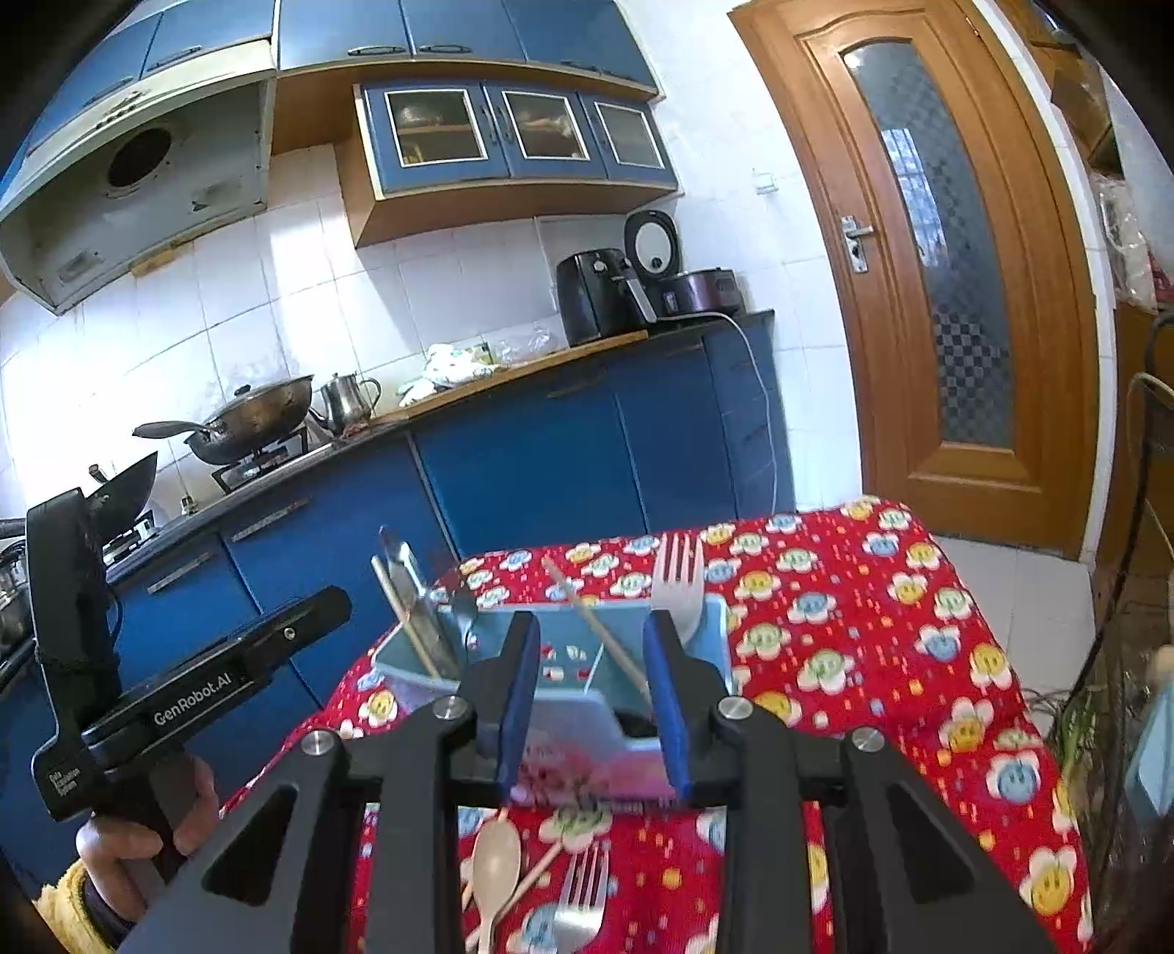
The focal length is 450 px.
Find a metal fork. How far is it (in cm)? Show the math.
Pixel: (679, 584)
Edge pixels: (651, 588), (703, 589)
Apparent size = √((703 - 651)² + (589 - 588)²) = 52 px
True size ≈ 2.6 cm
Depth = focal length · true size / apparent size = 450 · 2.6 / 52 = 22.5 cm
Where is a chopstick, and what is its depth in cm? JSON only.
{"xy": [609, 641], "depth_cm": 23.0}
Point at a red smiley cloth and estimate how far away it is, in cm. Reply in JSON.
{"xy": [853, 624], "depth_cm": 28.7}
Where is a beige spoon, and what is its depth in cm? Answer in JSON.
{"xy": [499, 846], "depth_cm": 19.2}
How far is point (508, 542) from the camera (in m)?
0.89
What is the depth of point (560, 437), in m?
0.94
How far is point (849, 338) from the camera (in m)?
1.17
